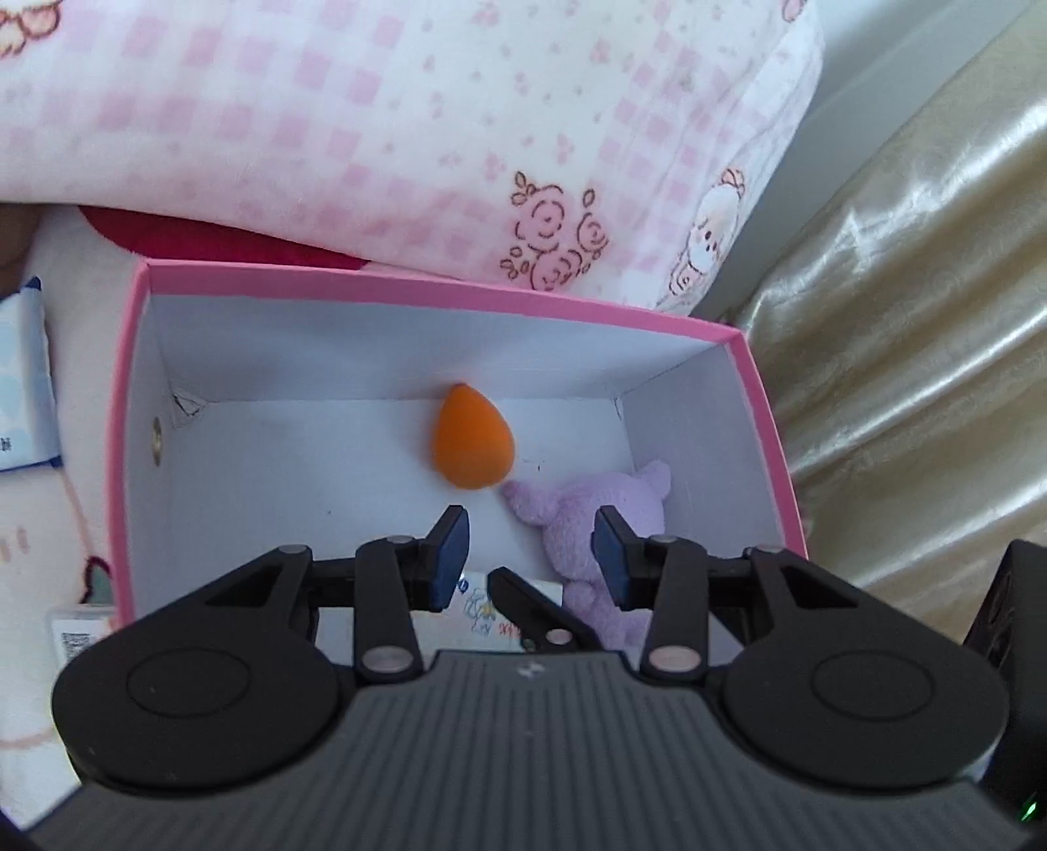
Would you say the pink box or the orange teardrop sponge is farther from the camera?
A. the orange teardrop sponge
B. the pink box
A
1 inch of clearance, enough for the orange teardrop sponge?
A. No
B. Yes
A
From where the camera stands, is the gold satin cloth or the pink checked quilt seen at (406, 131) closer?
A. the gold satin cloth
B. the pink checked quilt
B
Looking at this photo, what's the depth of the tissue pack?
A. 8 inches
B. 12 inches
A
